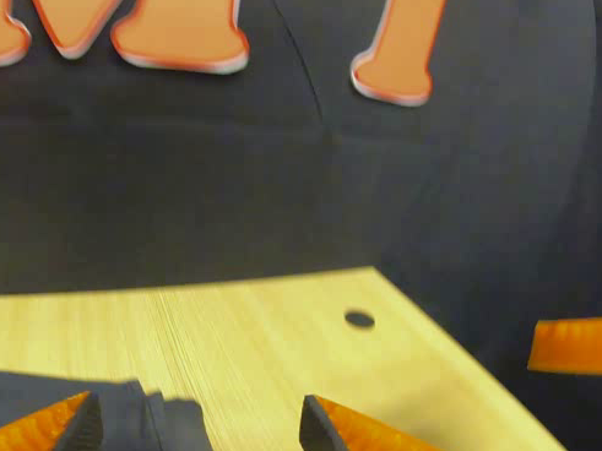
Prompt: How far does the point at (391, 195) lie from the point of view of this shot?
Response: It's 0.690 m away.

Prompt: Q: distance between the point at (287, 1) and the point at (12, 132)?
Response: The distance is about 0.383 m.

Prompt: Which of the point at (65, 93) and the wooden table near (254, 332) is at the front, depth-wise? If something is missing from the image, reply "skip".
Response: The point at (65, 93).

